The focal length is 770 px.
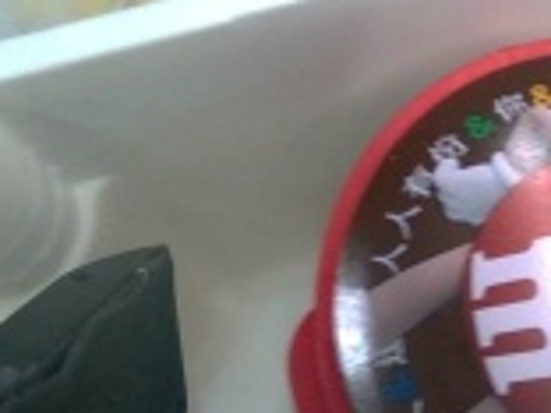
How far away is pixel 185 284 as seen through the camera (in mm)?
148

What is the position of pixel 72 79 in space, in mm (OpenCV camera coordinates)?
(-21, -14, 90)

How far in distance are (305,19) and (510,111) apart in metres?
0.03

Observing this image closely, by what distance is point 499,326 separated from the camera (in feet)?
0.25

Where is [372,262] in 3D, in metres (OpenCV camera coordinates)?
(0.010, 0.006, 0.081)

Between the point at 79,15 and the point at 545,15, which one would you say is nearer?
the point at 545,15

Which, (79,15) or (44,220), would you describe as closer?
(44,220)

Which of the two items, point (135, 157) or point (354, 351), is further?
point (135, 157)

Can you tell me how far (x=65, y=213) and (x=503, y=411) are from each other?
59 millimetres

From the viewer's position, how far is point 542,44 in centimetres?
8.5

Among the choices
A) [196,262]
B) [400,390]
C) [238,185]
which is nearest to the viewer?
[400,390]

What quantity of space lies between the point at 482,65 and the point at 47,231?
0.181 feet

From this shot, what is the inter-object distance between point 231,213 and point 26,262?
3.7 centimetres

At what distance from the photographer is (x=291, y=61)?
95mm

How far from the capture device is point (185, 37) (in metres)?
0.09

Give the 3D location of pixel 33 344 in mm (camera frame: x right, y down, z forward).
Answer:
(-21, 12, 74)

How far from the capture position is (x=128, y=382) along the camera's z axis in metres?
0.08

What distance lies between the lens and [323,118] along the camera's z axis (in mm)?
109

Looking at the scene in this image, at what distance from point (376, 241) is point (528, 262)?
0.053 feet

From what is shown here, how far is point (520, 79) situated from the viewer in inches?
3.31

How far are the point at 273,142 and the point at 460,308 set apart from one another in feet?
0.14

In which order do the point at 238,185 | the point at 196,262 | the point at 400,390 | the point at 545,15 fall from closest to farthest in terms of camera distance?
1. the point at 400,390
2. the point at 545,15
3. the point at 238,185
4. the point at 196,262

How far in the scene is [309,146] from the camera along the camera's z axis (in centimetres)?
11.5
